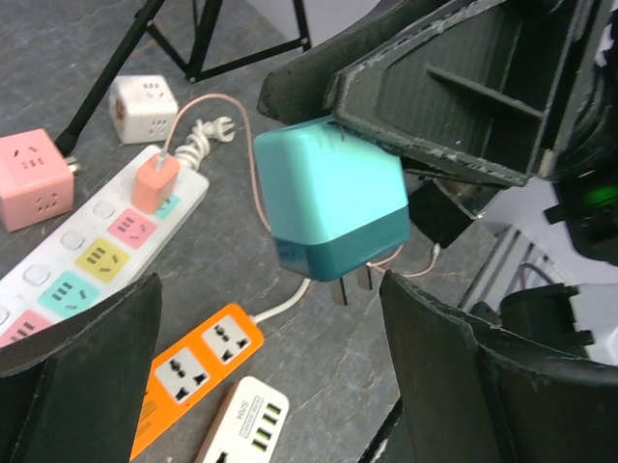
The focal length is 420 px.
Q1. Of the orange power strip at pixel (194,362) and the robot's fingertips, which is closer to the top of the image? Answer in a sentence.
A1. The robot's fingertips are nearer the top of the image than the orange power strip at pixel (194,362).

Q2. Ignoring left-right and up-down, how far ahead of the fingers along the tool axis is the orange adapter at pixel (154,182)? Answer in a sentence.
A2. It's 19.4cm.

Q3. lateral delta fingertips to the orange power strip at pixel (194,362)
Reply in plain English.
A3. For the orange power strip at pixel (194,362): 6.7cm to the left.

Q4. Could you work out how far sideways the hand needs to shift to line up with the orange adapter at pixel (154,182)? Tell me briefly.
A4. 10.9cm to the left, roughly.

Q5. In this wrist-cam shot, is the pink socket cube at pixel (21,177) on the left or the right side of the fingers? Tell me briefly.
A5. Hmm, left.

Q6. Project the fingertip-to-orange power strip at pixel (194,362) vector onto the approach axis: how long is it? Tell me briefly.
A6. 5.8cm from the fingertips.

